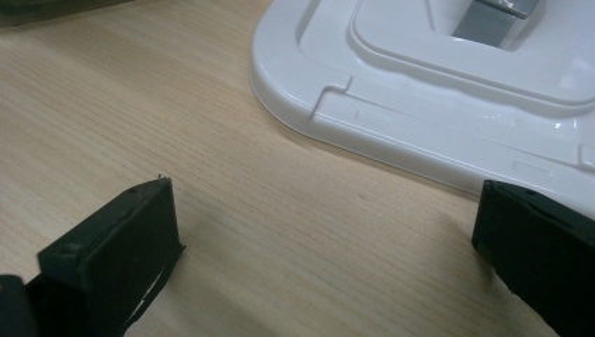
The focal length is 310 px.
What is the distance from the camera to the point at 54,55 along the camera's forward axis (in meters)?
0.135

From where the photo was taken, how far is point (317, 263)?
0.093 m

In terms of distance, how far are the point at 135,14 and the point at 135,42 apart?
2.0cm

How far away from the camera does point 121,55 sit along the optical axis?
0.442 feet

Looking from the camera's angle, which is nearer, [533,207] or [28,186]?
[533,207]

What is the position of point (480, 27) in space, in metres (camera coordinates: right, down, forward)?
(0.072, -0.055, 0.119)

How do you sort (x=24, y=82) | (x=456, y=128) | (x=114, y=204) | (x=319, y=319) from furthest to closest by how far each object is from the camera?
(x=24, y=82), (x=456, y=128), (x=319, y=319), (x=114, y=204)

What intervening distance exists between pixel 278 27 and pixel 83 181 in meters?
0.093

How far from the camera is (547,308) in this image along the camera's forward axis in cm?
6.6

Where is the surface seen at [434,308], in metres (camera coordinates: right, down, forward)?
(0.039, 0.040, 0.087)

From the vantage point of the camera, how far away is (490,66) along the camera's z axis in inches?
4.54

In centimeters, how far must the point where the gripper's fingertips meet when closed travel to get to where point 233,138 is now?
3.7

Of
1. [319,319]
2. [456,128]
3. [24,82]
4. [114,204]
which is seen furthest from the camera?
[24,82]

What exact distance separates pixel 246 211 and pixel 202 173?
22mm

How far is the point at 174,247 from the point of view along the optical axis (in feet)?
0.274

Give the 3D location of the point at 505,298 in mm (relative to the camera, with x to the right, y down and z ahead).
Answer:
(61, 38, 88)

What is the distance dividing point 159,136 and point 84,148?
1.07 inches

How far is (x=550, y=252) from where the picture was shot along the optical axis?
0.064 m

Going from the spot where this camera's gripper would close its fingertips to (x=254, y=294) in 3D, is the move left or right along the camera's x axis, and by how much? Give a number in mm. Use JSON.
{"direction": "left", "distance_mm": 21}

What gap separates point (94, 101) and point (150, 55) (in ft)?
0.102

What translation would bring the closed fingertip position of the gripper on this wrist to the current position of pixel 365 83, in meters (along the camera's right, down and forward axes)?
(0.017, -0.038, 0.001)

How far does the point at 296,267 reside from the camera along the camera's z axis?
9.2cm

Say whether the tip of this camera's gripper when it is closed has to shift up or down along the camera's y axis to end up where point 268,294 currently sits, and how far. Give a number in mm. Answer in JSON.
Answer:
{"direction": "down", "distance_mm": 30}

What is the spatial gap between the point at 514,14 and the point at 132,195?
143mm

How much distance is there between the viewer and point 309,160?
11.0 cm

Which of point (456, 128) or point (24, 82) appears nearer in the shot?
point (456, 128)
